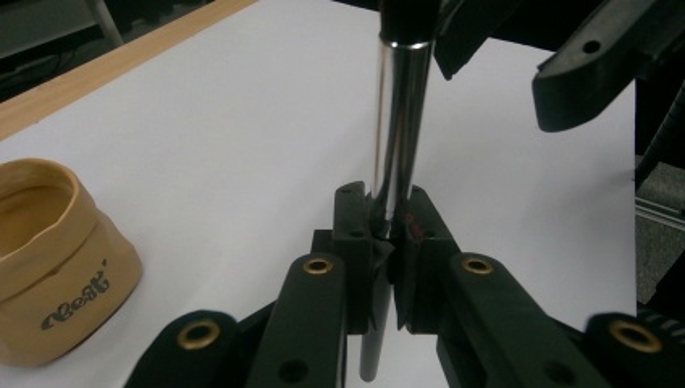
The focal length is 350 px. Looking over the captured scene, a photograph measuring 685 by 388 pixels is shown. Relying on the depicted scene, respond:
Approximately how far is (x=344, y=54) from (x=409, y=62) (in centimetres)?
38.7

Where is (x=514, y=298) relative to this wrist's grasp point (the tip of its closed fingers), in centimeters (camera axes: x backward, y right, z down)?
(5.0, 2.2, 1.1)

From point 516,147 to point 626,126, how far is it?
12.7cm

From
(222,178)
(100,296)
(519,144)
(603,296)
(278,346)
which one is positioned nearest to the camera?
(278,346)

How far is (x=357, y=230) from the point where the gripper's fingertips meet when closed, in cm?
3.0

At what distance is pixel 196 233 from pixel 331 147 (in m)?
0.132

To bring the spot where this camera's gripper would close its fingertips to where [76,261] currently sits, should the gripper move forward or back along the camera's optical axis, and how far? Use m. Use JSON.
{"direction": "forward", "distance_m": 0.058}

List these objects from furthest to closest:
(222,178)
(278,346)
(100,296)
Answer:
(222,178), (100,296), (278,346)

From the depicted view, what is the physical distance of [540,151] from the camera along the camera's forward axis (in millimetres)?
315

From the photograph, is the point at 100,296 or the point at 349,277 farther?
the point at 100,296

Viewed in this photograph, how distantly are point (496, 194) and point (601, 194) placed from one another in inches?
3.45

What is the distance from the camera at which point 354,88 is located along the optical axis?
1.223 feet

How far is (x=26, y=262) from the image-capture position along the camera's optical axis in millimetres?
151

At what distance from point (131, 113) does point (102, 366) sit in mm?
235

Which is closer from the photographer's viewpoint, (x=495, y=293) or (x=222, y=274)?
(x=495, y=293)

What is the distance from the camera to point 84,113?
333mm

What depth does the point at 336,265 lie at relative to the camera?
7.4 cm

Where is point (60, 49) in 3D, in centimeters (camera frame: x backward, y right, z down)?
(-159.5, -129.5, -66.6)

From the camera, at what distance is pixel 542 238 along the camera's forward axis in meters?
0.253

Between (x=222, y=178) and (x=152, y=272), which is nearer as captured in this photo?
(x=152, y=272)

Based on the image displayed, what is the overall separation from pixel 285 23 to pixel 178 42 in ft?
0.480

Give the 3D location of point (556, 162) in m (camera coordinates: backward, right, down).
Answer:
(-0.306, 0.188, -0.028)

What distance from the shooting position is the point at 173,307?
0.693 feet

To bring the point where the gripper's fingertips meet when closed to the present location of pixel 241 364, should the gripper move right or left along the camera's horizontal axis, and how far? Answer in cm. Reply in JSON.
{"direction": "left", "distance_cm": 2.7}

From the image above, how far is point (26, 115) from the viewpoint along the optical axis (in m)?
0.362

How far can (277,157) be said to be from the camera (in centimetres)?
30.0

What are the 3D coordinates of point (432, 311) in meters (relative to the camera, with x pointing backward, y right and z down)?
(-0.084, 0.021, 0.028)
